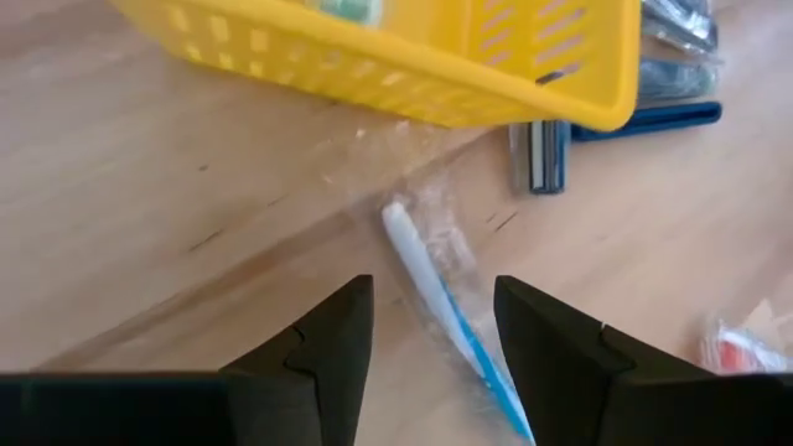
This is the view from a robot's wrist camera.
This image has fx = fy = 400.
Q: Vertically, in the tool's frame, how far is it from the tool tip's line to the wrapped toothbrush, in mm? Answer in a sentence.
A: Aligning the fingers with the wrapped toothbrush, as seen in the wrist camera, takes a vertical move of 13 mm down.
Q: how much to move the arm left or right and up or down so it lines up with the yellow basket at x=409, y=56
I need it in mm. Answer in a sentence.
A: The gripper is lined up with the yellow basket once it moves 8 mm left and 59 mm up.
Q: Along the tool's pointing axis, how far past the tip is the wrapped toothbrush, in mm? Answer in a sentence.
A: Only counting the approach direction, the wrapped toothbrush is forward of the fingertip plane by 13 mm.
